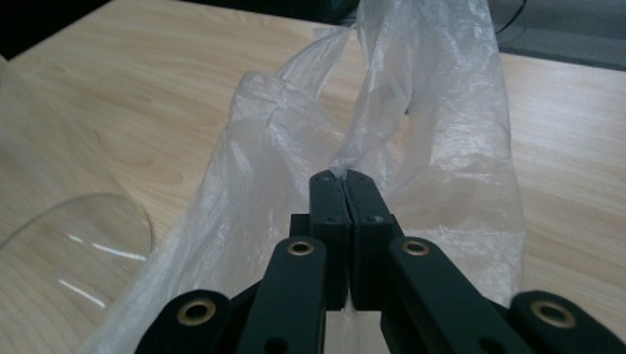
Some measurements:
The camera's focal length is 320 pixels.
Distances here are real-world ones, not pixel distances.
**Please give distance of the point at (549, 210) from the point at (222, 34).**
Around 391 mm, point to point.

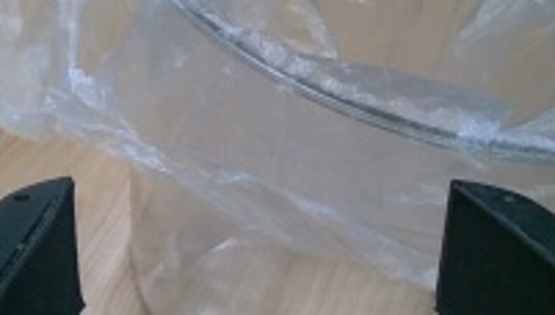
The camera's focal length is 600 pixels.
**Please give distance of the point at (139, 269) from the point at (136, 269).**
Around 3 mm, point to point.

